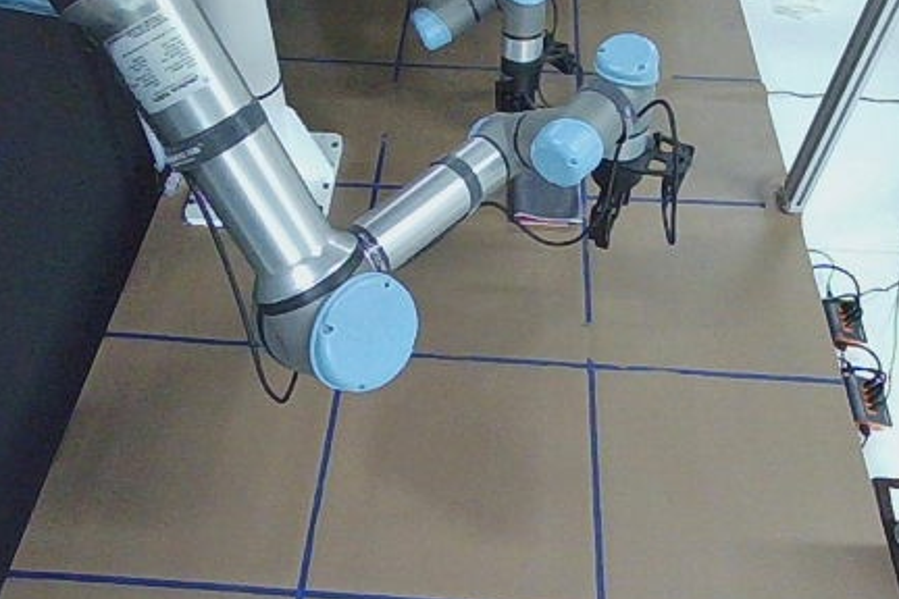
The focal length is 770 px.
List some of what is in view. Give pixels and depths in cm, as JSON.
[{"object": "orange black connector box", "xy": [843, 313], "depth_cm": 138.1}]
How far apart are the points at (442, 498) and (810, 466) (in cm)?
54.5
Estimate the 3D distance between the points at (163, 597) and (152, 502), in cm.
14.6
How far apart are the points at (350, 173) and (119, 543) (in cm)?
81.8
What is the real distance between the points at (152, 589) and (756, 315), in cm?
103.6
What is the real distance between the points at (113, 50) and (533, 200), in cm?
93.8
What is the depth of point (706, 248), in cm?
139.2
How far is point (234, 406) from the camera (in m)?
1.19
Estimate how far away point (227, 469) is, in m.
1.13
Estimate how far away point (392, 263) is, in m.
0.92
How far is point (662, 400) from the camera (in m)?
1.20
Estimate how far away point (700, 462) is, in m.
1.14
